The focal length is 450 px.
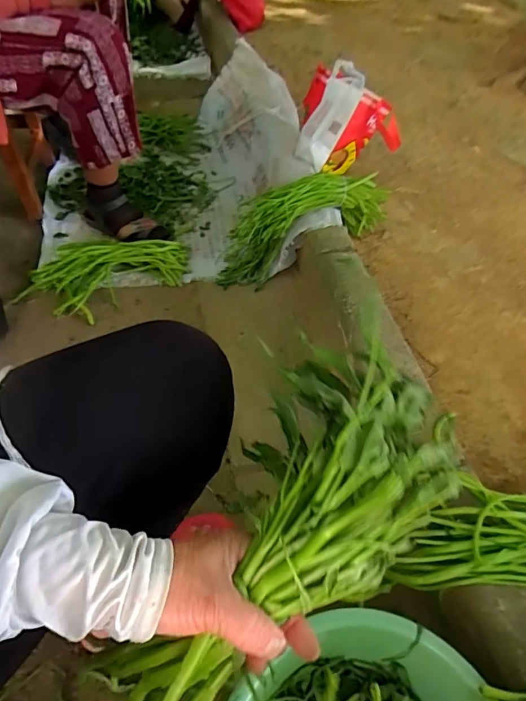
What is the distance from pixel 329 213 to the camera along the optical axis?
1.020 m

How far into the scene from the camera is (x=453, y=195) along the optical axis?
1.279 metres

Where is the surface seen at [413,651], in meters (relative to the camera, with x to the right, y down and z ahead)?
(0.185, 0.369, 0.555)

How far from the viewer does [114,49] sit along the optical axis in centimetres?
84.2

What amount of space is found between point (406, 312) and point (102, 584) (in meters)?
0.840

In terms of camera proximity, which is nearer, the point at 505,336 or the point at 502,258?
the point at 505,336

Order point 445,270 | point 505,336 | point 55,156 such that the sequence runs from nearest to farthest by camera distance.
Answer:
1. point 505,336
2. point 445,270
3. point 55,156

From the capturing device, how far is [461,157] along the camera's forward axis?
4.569ft

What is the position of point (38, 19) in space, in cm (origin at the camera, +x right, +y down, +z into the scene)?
(-38.6, -56.9, 77.6)

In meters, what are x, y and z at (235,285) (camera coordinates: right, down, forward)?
(-0.064, -0.151, 1.057)

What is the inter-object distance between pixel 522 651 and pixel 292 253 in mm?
809

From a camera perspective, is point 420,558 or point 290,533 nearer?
point 290,533

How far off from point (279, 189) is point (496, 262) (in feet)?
1.857

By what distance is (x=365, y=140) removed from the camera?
116.4 cm

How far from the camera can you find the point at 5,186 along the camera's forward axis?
3.897 ft

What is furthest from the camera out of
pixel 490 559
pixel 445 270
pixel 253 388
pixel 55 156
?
pixel 55 156

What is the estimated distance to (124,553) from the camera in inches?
10.69

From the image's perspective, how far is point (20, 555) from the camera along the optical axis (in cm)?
25.5

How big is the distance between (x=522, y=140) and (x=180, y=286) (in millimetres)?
1278

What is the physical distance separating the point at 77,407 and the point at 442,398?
67.1 centimetres

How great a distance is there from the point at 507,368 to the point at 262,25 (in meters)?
1.780

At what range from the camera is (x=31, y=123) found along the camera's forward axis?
1.157m

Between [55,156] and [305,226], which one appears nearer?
[305,226]
